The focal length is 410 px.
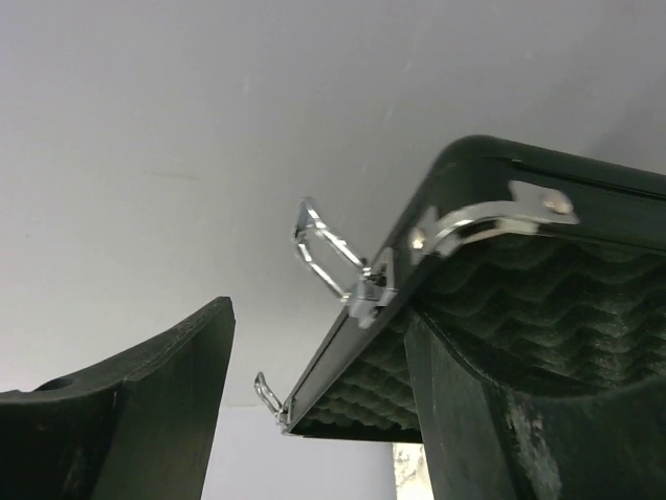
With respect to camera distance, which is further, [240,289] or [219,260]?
[240,289]

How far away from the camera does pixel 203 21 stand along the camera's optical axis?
0.141 metres

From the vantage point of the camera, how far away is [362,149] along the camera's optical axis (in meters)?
0.198

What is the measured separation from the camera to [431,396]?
10.7 cm

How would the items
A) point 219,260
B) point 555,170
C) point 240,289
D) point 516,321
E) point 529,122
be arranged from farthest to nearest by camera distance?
1. point 240,289
2. point 219,260
3. point 529,122
4. point 516,321
5. point 555,170

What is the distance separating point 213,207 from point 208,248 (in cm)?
4.5

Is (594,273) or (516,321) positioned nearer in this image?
(594,273)

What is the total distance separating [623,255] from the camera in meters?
0.102

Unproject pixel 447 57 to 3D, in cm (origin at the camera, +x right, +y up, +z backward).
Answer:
(4.4, 7.4, -15.8)

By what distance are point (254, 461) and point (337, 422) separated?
518 mm

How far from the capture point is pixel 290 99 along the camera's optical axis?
17.1 cm

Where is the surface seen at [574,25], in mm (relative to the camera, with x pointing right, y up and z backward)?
(89, 82, -149)

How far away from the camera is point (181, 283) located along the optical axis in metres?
0.303

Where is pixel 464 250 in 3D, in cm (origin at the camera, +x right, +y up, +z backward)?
(3.2, 0.0, -9.9)

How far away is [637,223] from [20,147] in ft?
0.764

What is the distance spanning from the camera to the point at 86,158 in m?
0.193

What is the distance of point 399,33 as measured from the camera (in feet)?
0.487

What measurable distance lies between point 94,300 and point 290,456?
54.2 cm

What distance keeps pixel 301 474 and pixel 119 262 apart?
23.60 inches

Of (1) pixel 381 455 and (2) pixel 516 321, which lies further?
(1) pixel 381 455

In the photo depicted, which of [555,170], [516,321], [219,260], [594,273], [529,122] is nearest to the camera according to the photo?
[555,170]

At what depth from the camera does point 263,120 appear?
18.0 centimetres

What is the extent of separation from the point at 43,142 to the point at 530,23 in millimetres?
207
